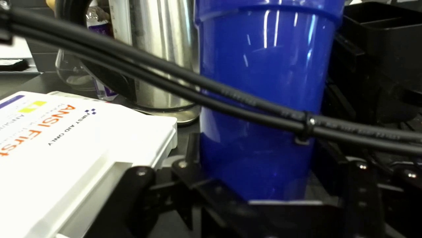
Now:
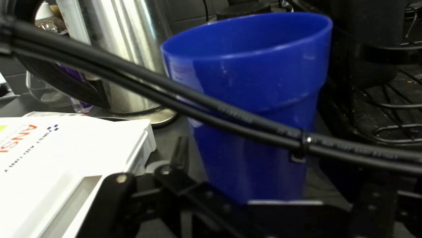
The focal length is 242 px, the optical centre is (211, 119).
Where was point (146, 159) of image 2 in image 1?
[167, 155]
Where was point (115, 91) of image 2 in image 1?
[143, 85]
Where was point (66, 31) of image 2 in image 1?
[107, 22]
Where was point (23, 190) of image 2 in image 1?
[66, 165]
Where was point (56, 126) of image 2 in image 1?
[93, 110]
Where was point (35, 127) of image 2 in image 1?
[73, 108]
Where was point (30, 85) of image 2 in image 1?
[59, 65]
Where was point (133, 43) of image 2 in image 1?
[169, 44]
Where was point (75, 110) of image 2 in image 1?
[98, 96]
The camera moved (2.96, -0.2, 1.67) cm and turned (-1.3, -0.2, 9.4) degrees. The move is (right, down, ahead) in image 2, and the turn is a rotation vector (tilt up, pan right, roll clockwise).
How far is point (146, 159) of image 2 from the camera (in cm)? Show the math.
In image 1: (167, 155)
Lens distortion: small
With the camera's turn undone = (167, 155) rotated by (1.3, 0.2, -9.4) degrees = (174, 156)
Parallax in x = 174 − 146 = 28 px
Pixels from centre = 174 − 211 = -37 px
Depth = (focal length × move right − pixels from centre × move ahead) / parallax = (242 × 2.96 − (-37) × 1.67) / 28 = (716.32 − (-61.79)) / 28 = 778.11 / 28 = 27.8 cm
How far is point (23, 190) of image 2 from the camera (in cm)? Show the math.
In image 1: (66, 165)
Lens distortion: small
With the camera's turn undone = (66, 165) rotated by (1.3, 0.2, -9.4) degrees = (77, 182)
Parallax in x = 77 − 23 = 54 px
Pixels from centre = 77 − 211 = -134 px
Depth = (focal length × move right − pixels from centre × move ahead) / parallax = (242 × 2.96 − (-134) × 1.67) / 54 = (716.32 − (-223.78)) / 54 = 940.1 / 54 = 17.4 cm
